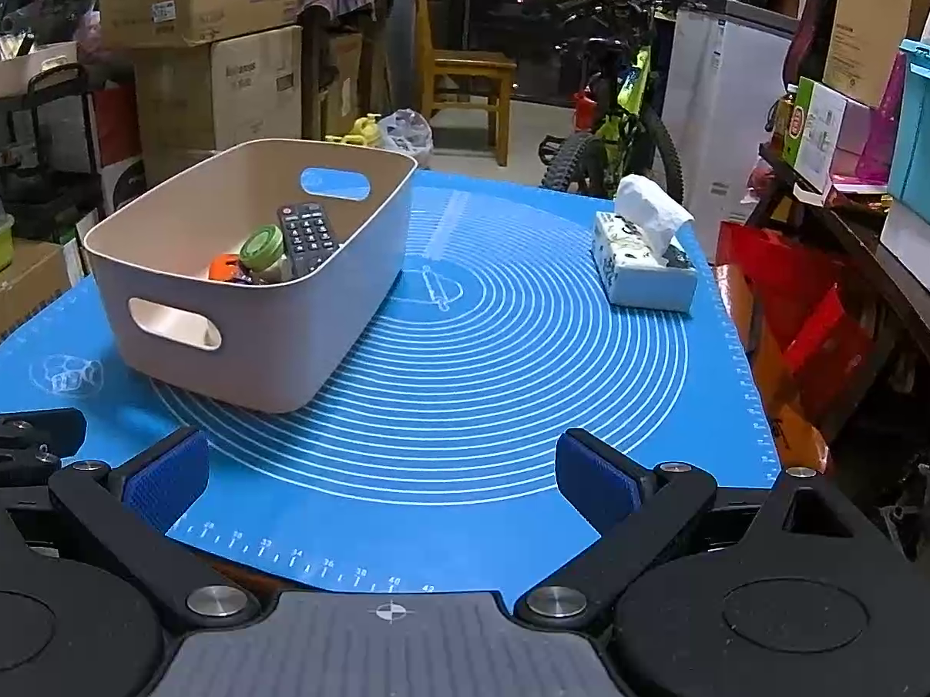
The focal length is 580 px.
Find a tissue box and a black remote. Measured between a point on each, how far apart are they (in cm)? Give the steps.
Tissue box: pixel (645, 259), depth: about 54.1 cm
Black remote: pixel (307, 236), depth: about 55.7 cm
Difference in the image plane: about 33.8 cm
Depth difference = 55.7 - 54.1 = 1.6 cm
Distance = sqrt(difference in the image plane^2 + depth difference^2) = sqrt(33.8^2 + 1.6^2) = 33.8 cm
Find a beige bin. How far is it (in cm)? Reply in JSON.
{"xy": [310, 347], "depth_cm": 38.9}
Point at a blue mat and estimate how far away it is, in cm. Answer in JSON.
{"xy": [510, 378], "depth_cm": 46.4}
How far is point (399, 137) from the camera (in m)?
2.126
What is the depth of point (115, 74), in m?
1.248
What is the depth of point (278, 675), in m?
0.046
